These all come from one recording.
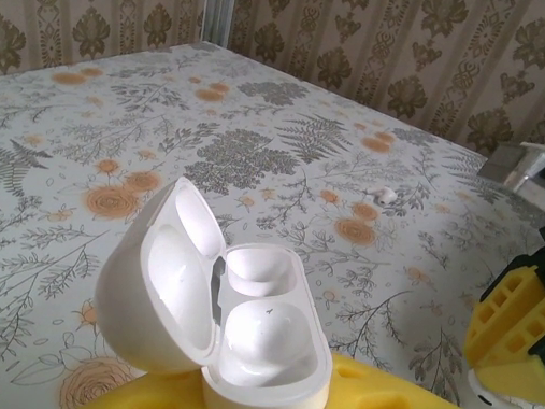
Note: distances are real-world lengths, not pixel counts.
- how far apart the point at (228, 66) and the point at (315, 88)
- It's about 0.151 metres.
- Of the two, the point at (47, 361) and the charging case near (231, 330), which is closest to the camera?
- The nearer one is the charging case near (231, 330).
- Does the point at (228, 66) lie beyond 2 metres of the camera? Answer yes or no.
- No
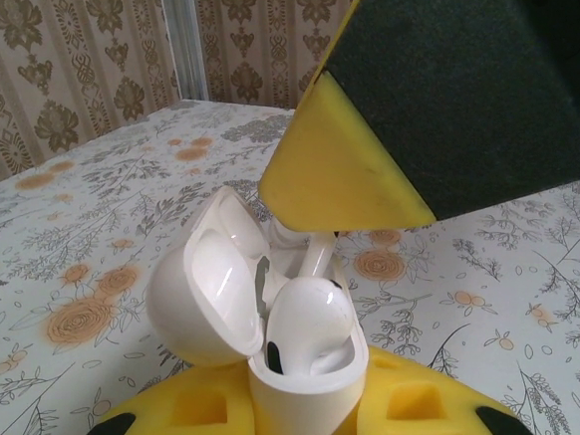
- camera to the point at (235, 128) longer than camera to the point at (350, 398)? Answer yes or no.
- Yes
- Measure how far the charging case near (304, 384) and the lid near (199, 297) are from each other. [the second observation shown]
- Approximately 0.021 metres.
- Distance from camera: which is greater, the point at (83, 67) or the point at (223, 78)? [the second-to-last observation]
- The point at (223, 78) is further away.
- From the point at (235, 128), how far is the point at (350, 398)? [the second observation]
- They're about 0.551 metres apart.
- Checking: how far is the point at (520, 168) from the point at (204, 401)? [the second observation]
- Straight line: 0.071 metres.
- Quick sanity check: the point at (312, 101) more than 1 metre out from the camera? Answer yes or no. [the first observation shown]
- No
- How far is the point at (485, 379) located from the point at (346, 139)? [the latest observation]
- That's roughly 0.204 metres.
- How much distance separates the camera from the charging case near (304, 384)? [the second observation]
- About 0.060 metres from the camera.
